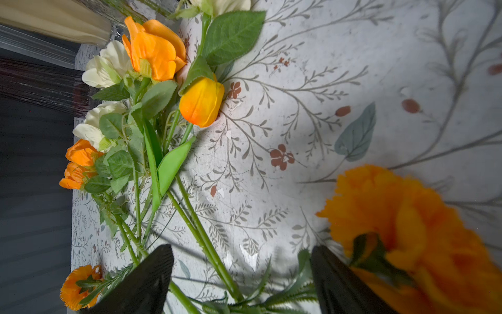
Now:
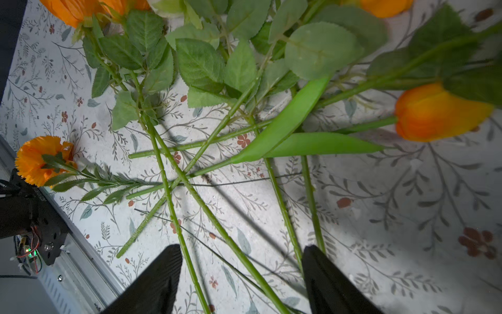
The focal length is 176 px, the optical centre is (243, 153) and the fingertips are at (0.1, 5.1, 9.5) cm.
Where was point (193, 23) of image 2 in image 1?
[113, 145]
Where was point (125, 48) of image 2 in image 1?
[98, 181]
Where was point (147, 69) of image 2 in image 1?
[114, 185]
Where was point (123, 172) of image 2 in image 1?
[122, 265]
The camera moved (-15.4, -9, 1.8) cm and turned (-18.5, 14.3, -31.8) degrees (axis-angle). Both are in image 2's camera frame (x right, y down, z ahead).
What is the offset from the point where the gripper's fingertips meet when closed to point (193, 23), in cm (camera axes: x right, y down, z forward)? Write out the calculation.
Match in image 1: (113, 145)
Lens distortion: small
Without the rotation = (113, 145) rotated by (18.5, -14.3, 31.8) degrees = (54, -43)
Disparity in x = 54 - 193 = -139 px
Pixels from centre = 54 - 243 = -189 px
Depth = (focal length * move right - pixels from centre * move ahead) / disparity = (176 * (-15.4) - (-189) * 1.8) / (-139) = (-2710.4 - (-340.2)) / (-139) = -2370.2 / (-139) = 17.1 cm
Right of the camera ~ -4.8 cm
Down from the camera ~ -11.8 cm
Offset = (right, down, depth) - fingertips = (-4.8, -11.8, 17.1) - (0.1, 5.1, 9.5) = (-4.9, -16.9, 7.6) cm
Would closing now pinch that exact spot? no
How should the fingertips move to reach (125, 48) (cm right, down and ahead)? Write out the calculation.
Match in image 1: (98, 181)
Lens distortion: small
Without the rotation = (98, 181) rotated by (18.5, -14.3, 31.8) degrees = (13, -6)
Disparity in x = 13 - 125 = -112 px
Pixels from centre = 13 - 243 = -230 px
Depth = (focal length * move right - pixels from centre * move ahead) / disparity = (176 * (-15.4) - (-230) * 1.8) / (-112) = (-2710.4 - (-414)) / (-112) = -2296.4 / (-112) = 20.5 cm
Right of the camera ~ -13.7 cm
Down from the camera ~ -11.4 cm
Offset = (right, down, depth) - fingertips = (-13.7, -11.4, 20.5) - (0.1, 5.1, 9.5) = (-13.8, -16.5, 11.0) cm
Would closing now pinch that exact spot? no
